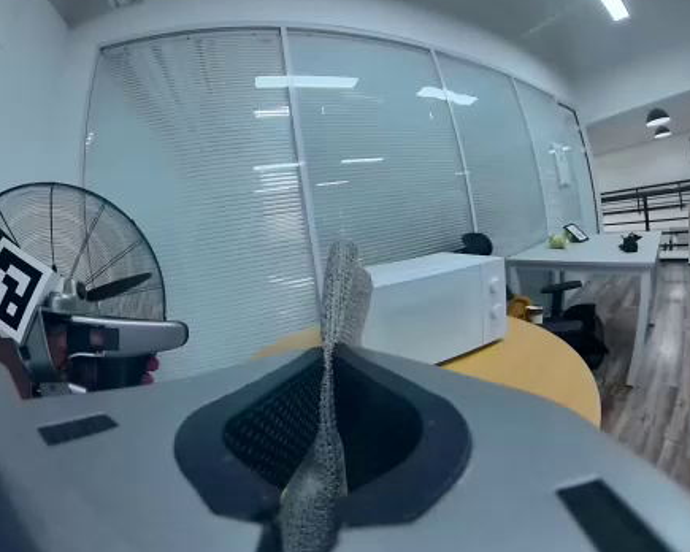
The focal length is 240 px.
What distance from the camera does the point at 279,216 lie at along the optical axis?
105.3cm

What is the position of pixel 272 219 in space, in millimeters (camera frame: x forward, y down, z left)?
(1042, -252, 335)

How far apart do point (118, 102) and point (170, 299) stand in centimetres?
102.0

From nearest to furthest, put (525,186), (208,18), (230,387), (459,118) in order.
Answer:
(230,387)
(208,18)
(459,118)
(525,186)

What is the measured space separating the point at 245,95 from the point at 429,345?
129.9 centimetres

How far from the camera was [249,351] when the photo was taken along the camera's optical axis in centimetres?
108.0

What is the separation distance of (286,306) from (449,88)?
182.4 cm

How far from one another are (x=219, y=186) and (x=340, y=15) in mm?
1380

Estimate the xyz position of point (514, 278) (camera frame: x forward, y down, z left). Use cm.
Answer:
(167.9, 6.1, -130.8)

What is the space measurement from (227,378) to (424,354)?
610mm

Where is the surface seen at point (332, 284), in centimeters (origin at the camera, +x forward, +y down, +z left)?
(12.3, 0.5, 0.6)

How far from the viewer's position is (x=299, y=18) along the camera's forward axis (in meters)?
0.905

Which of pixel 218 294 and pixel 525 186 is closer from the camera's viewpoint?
pixel 218 294

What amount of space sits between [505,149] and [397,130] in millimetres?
1083

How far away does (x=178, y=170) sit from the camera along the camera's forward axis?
0.860 meters

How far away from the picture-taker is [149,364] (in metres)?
0.193

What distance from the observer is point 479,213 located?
1502 millimetres

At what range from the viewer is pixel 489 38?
1479mm

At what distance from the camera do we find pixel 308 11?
91.8 centimetres

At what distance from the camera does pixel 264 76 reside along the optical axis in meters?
0.919

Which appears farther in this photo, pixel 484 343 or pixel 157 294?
pixel 157 294

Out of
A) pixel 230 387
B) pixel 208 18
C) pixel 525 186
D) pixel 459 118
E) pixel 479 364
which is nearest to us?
pixel 230 387

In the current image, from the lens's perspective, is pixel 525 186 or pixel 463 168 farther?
pixel 525 186
